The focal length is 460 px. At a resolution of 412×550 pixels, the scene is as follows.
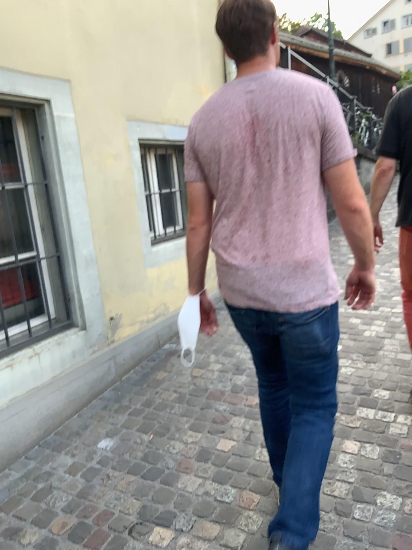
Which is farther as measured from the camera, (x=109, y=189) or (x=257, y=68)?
(x=109, y=189)

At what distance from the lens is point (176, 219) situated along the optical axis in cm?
398

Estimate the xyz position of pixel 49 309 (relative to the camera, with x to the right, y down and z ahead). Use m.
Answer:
(-0.97, 0.22, 2.84)

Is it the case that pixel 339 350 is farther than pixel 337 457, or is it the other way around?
pixel 339 350

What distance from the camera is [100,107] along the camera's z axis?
9.56 feet

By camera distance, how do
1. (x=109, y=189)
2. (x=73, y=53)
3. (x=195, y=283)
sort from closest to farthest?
(x=195, y=283) → (x=73, y=53) → (x=109, y=189)

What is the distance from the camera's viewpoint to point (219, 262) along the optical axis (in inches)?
57.2

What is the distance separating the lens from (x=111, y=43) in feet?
9.77

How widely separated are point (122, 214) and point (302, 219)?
1.97 metres

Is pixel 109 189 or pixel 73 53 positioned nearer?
pixel 73 53

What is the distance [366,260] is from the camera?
1477 mm

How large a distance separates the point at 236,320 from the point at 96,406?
5.15 feet

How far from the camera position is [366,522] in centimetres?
175

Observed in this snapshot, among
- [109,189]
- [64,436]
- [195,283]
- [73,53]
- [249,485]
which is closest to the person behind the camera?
[195,283]

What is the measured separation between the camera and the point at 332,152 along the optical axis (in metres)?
1.32

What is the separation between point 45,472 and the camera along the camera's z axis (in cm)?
222

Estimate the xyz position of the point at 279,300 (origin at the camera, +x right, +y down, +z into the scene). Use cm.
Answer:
(21, 8, 137)

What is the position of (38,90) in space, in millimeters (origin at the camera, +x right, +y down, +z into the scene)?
(-900, -978, 2473)

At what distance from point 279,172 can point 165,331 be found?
2.36 m

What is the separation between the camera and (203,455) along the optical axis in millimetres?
2217

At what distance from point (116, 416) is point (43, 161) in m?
1.52

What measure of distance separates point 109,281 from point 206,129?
1.88m

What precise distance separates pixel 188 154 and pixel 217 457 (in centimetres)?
146
